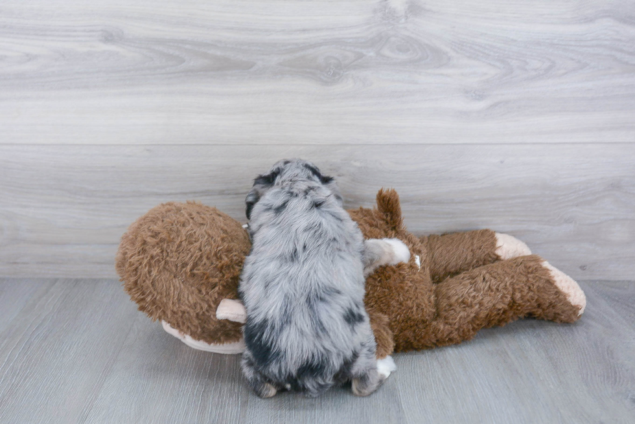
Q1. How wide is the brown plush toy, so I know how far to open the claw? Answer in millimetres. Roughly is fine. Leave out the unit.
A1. 171

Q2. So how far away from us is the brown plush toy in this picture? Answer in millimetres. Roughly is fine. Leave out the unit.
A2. 730

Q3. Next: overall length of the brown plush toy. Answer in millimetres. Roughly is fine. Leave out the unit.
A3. 550

